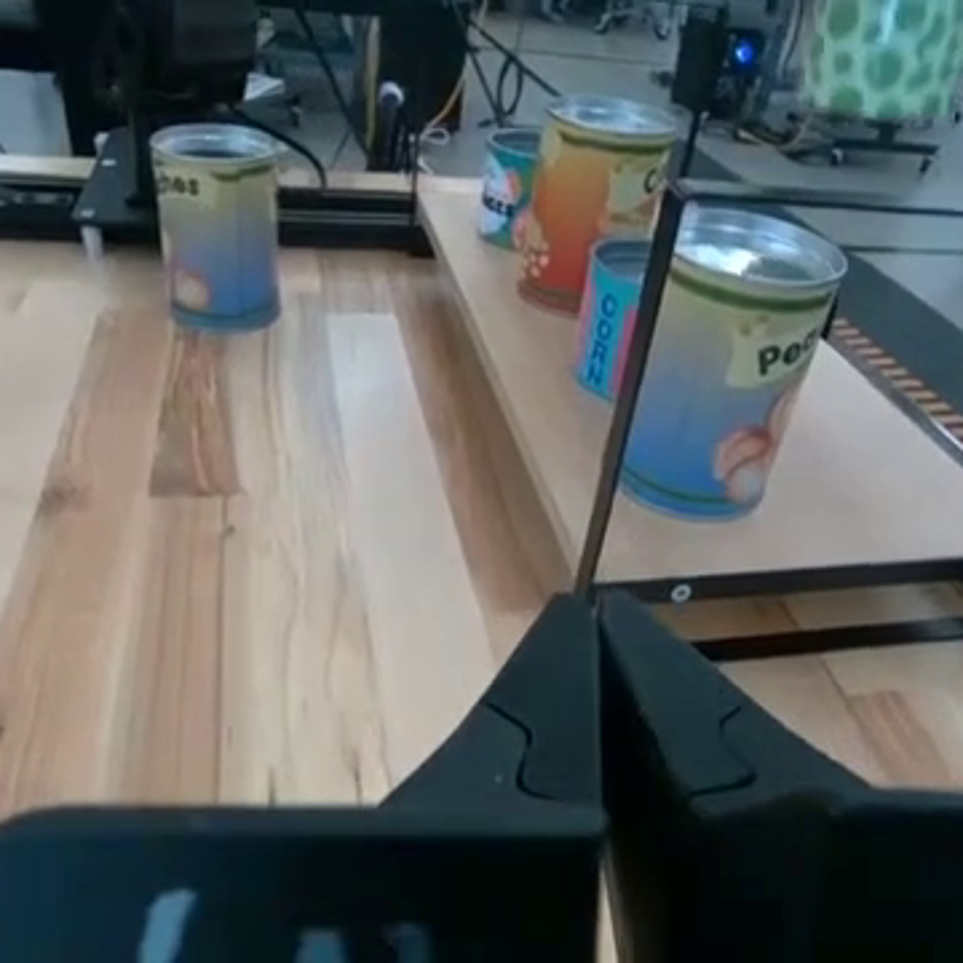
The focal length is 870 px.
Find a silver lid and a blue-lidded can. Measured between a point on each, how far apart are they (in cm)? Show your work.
Silver lid: at (611, 116), depth ≈ 43.7 cm
Blue-lidded can: at (619, 255), depth ≈ 40.0 cm
Gap across the image ≈ 8.1 cm
Depth gap = 43.7 − 40.0 = 3.7 cm
Distance = √(gap across the image² + depth gap²) = √(8.1² + 3.7²) = 8.9 cm
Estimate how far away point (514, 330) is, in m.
0.45
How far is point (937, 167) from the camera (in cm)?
371.5
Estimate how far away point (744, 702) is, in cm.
7.5
